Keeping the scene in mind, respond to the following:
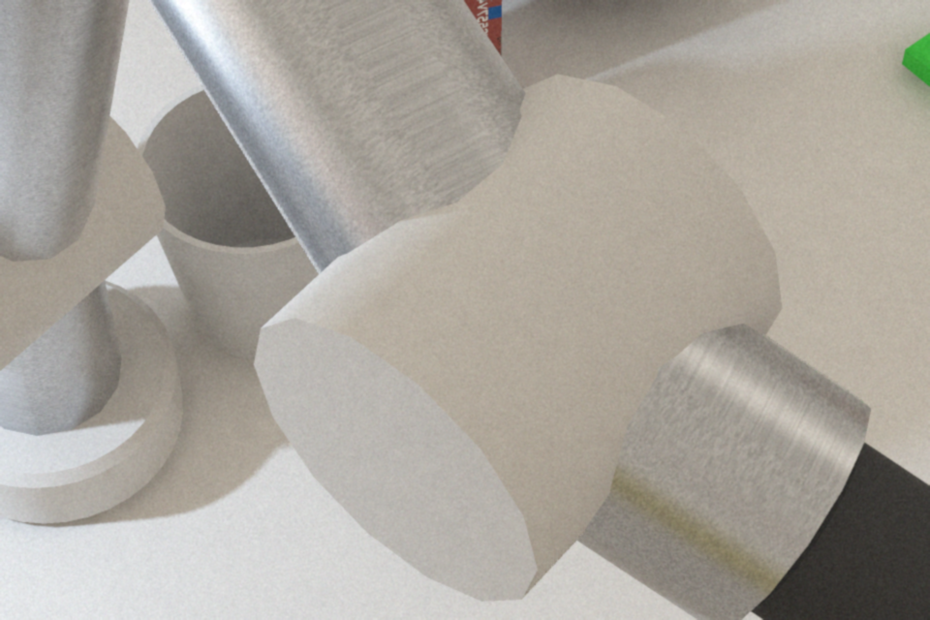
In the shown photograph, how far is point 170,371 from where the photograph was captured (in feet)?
3.059

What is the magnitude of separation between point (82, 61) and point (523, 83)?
1.270 feet

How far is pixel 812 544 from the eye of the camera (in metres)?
0.490

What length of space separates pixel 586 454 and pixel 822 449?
52mm

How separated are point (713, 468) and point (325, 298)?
0.282 feet

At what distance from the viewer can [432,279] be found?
0.469 meters

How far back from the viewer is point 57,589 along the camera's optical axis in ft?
2.999

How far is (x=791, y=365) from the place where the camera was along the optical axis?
1.632ft

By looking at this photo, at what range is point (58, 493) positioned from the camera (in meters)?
0.909

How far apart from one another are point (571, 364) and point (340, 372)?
0.047 meters

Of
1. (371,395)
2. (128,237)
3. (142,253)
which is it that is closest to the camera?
(371,395)

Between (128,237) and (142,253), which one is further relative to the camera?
(142,253)

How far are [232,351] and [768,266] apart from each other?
502mm

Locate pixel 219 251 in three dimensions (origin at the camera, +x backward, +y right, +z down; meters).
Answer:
(-0.894, -0.093, -0.022)

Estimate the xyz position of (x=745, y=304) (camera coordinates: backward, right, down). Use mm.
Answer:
(-497, 59, -1)

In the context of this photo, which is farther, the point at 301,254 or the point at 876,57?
the point at 876,57

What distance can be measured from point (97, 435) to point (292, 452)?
3.21 inches

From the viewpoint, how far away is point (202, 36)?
51.4cm

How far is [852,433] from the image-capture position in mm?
490

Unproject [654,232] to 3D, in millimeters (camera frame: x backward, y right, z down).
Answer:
(-481, 39, -16)

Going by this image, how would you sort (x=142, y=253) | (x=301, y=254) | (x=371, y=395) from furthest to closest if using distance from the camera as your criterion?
1. (x=142, y=253)
2. (x=301, y=254)
3. (x=371, y=395)

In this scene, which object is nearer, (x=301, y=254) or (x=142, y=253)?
(x=301, y=254)

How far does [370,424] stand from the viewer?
482mm
